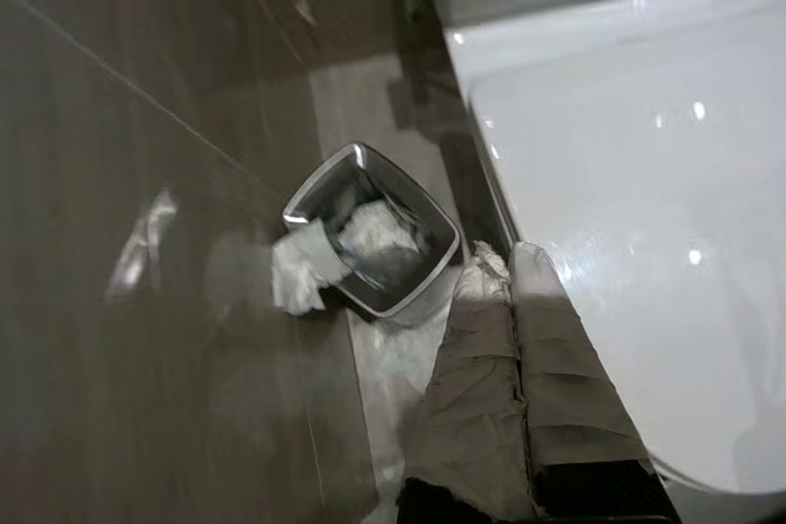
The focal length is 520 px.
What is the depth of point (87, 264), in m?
0.33
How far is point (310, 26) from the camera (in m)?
0.91
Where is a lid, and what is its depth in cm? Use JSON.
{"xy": [676, 144], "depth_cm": 52.7}
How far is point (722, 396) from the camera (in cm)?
50.0
